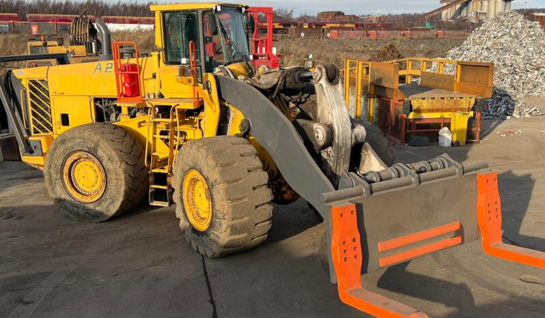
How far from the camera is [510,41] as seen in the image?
67.4 ft

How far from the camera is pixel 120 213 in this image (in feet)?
22.9

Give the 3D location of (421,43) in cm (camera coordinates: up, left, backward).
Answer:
(950, -1225, -4406)

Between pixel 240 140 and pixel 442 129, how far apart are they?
7.34 metres

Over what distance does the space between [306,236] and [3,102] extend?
5276mm

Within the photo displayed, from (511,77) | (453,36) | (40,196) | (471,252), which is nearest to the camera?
(471,252)

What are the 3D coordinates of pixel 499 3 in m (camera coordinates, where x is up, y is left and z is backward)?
(20.35, -29.62, -70.00)

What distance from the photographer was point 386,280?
17.0 ft

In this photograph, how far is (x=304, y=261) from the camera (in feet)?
18.7

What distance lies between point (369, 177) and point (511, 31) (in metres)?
19.4

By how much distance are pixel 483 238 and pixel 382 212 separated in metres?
1.18

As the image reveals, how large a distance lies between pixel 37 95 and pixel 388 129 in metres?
7.73

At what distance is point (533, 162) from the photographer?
1016cm

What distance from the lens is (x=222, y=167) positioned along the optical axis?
5.32 meters

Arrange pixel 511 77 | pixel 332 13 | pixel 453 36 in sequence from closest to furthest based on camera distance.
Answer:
pixel 511 77 < pixel 453 36 < pixel 332 13

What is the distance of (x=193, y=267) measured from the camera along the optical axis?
5.54 meters

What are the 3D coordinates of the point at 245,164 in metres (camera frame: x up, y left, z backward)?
(-0.06, 0.27, -5.40)

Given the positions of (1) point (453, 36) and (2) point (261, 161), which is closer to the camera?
(2) point (261, 161)

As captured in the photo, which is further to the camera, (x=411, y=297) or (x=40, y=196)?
(x=40, y=196)

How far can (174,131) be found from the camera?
22.1 feet

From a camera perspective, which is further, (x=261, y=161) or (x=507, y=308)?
(x=261, y=161)

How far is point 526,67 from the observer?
19.2 meters

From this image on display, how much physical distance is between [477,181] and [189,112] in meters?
3.53
